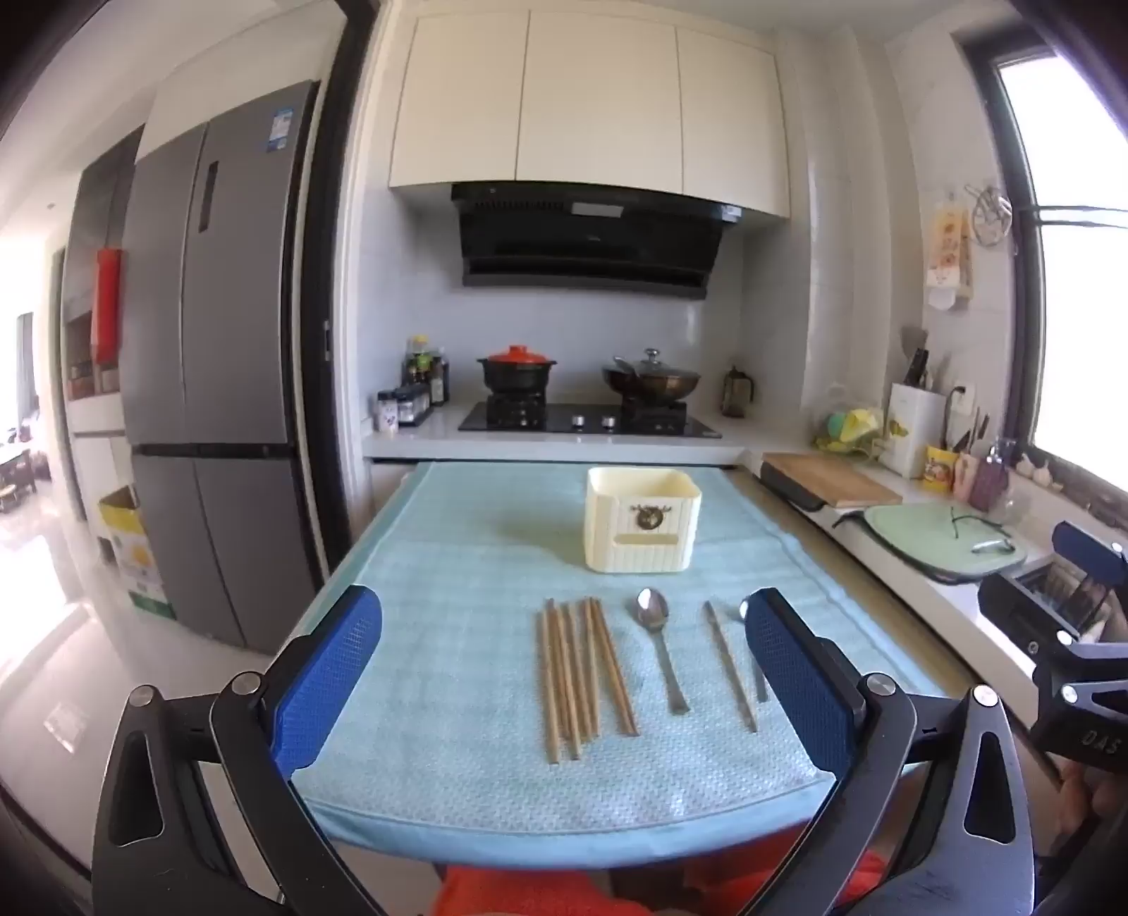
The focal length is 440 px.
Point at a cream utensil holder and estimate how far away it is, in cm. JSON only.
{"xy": [640, 513], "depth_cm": 58.9}
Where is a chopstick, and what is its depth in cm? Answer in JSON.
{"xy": [542, 618], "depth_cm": 51.6}
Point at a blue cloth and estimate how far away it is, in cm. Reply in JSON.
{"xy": [432, 764], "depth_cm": 29.6}
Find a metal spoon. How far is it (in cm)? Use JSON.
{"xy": [652, 609], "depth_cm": 51.2}
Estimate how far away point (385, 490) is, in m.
1.089
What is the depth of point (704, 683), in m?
0.407
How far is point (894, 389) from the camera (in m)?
0.933
